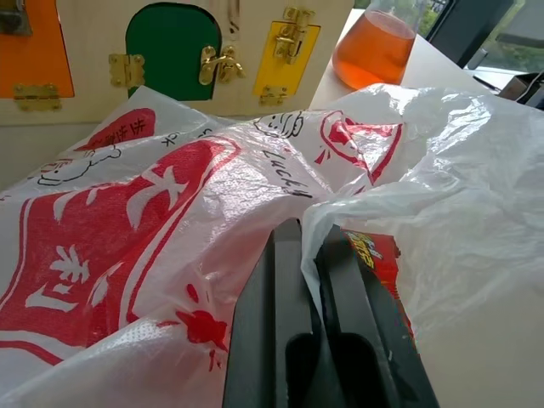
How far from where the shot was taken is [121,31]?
212mm

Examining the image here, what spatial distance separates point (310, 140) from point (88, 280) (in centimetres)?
10.3

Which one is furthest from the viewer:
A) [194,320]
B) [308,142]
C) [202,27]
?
[202,27]

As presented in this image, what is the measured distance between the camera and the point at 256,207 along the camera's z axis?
10.4 cm

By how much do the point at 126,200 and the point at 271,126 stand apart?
0.233 ft

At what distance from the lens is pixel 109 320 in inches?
4.08

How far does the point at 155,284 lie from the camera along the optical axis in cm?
9.9

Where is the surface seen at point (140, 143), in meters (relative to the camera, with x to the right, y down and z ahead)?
(-0.066, -0.031, 0.169)

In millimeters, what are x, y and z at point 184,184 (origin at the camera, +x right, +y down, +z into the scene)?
(-32, -8, 123)

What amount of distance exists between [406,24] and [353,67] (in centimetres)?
6.7

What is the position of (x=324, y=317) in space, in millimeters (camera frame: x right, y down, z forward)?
(10, 21, 64)

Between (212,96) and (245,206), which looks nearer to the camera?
(245,206)

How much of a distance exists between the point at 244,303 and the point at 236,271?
0.124 ft

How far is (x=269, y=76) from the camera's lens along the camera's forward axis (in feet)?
0.93

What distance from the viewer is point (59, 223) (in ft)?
0.44

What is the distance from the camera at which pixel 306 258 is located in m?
0.07

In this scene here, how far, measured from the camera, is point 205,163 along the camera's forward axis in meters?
0.12

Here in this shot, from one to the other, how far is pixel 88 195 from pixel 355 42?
1.109 ft

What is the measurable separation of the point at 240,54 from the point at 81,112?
12.5cm

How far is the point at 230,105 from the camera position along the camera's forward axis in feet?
0.96

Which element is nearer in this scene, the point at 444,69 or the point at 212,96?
the point at 212,96

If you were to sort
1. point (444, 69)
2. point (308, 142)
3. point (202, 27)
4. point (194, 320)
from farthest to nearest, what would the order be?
point (444, 69), point (202, 27), point (308, 142), point (194, 320)

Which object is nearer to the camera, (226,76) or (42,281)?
(42,281)
